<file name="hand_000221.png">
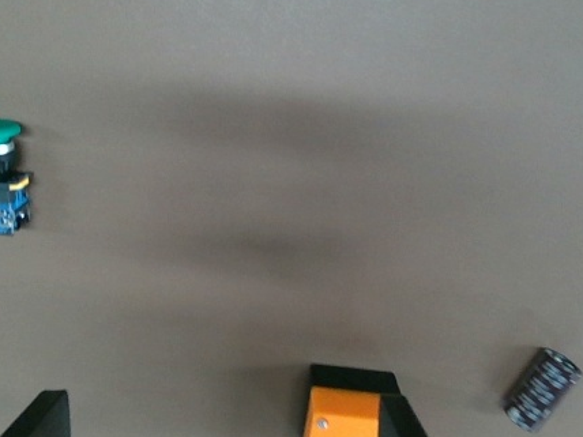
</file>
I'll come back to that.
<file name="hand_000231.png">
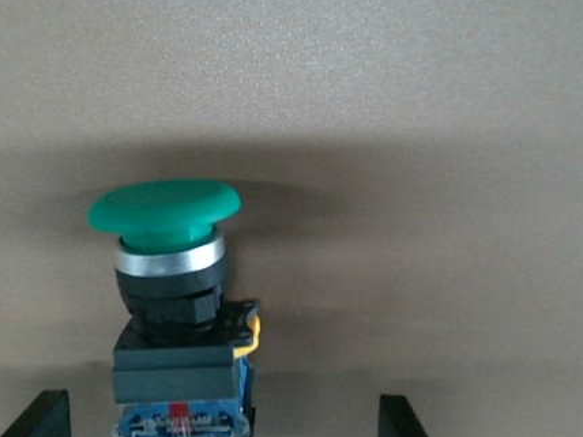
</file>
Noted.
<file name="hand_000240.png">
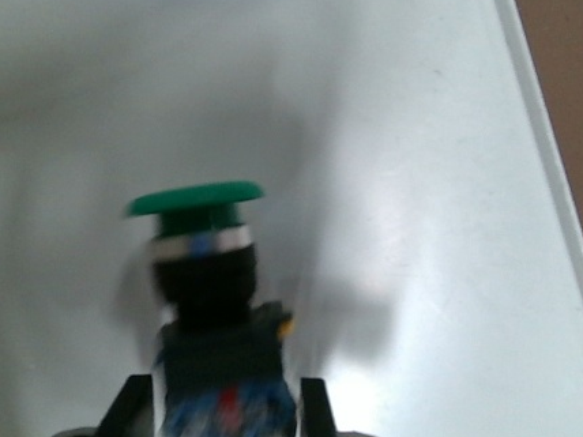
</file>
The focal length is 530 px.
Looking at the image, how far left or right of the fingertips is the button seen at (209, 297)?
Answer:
0.5 centimetres to the left
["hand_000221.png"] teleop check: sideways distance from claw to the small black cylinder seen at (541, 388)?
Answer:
22.9 centimetres to the right
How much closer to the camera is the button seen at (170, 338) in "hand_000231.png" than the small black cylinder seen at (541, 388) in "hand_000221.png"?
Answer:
26.8 centimetres
